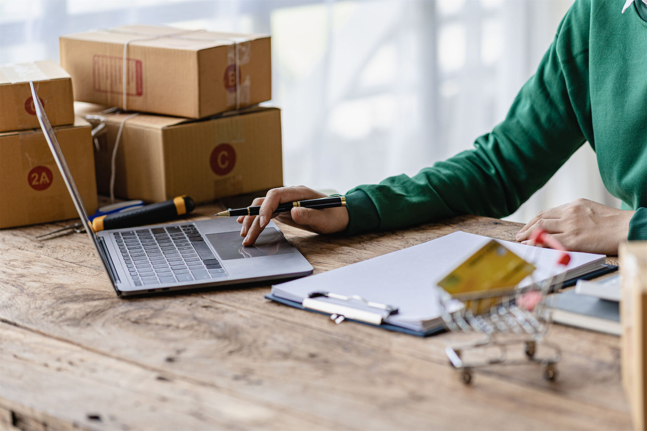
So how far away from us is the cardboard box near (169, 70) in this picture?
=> approx. 1285 mm
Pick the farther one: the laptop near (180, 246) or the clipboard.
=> the laptop
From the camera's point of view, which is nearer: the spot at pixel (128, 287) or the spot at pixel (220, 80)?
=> the spot at pixel (128, 287)
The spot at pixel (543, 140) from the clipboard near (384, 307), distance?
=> approx. 462 mm
